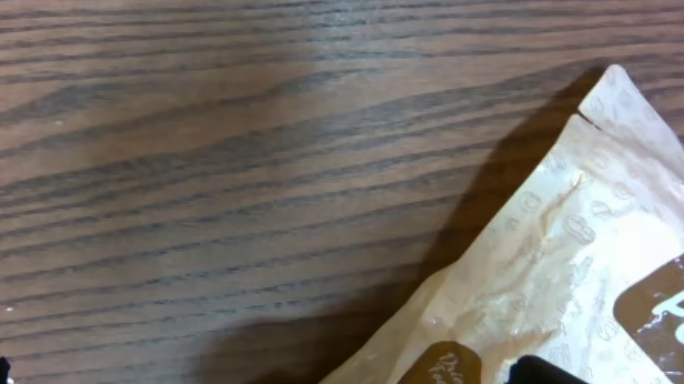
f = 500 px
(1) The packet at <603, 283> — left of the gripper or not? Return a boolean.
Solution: false
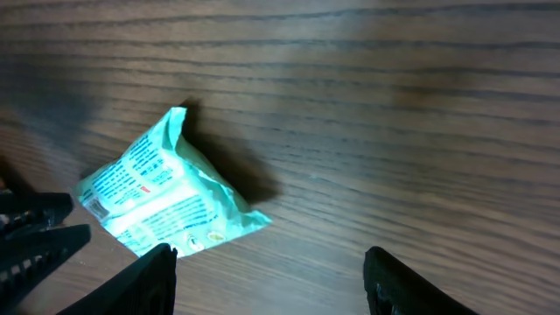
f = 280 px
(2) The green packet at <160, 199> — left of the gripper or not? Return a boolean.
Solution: true
